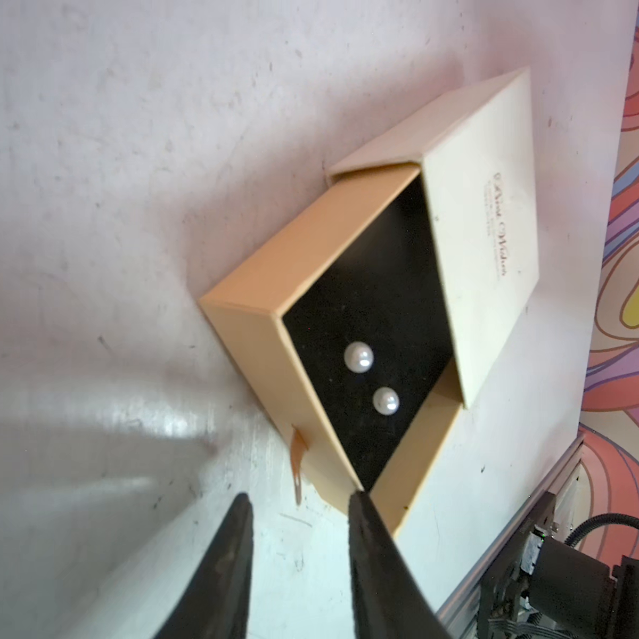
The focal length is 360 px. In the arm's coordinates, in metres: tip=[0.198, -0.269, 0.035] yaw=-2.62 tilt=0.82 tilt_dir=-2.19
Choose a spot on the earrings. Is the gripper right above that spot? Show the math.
Earrings: pixel (360, 358)
Going straight down, the gripper lands at: (243, 477)
Error right in the picture ≈ 0.021 m
Error up in the picture ≈ 0.038 m
Picture right, in the arm's axes = (cos(yaw), sin(yaw)) = (cos(-2.62), sin(-2.62)) = (-0.867, -0.498)
Picture up, in the arm's axes = (-sin(yaw), cos(yaw)) = (0.498, -0.867)
Move = error right × picture right + error up × picture up = 0.021 × (-0.867, -0.498) + 0.038 × (0.498, -0.867) = (0.001, -0.043) m
Target = tip + move = (0.198, -0.269) + (0.001, -0.043) = (0.199, -0.312) m
Length of the move = √(0.001² + (-0.043)²) = 0.043 m
Lined up (within 0.02 m)? 0.043 ≥ 0.02, so no
